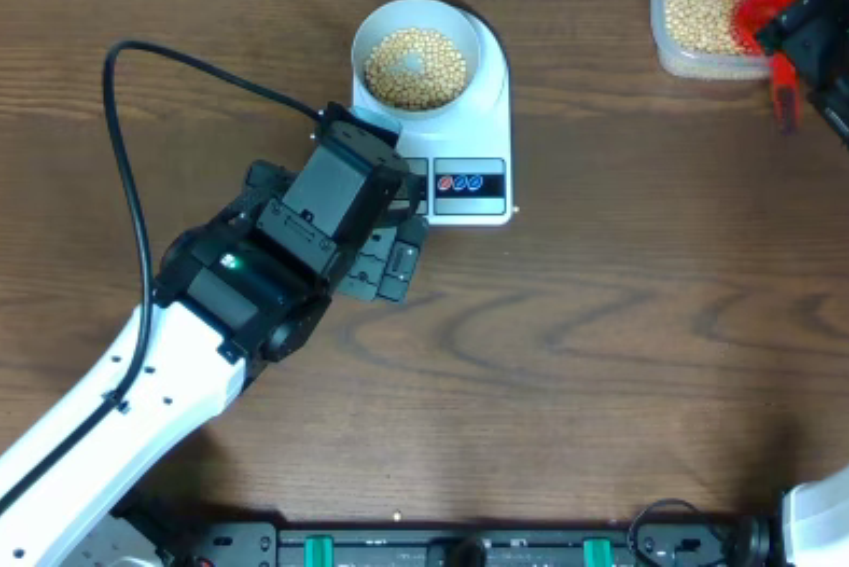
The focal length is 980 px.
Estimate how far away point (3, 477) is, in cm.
44.5
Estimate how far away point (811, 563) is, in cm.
64.8
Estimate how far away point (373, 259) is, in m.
0.69
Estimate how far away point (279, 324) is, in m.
0.52
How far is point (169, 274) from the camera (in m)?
0.52
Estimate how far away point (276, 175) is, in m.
0.70
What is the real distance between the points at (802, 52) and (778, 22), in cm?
4.1
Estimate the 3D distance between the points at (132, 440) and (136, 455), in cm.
1.1
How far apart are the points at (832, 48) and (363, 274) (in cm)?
38.1
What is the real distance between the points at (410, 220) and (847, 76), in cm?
32.4
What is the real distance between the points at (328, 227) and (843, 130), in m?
0.43
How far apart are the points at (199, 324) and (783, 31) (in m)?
0.53
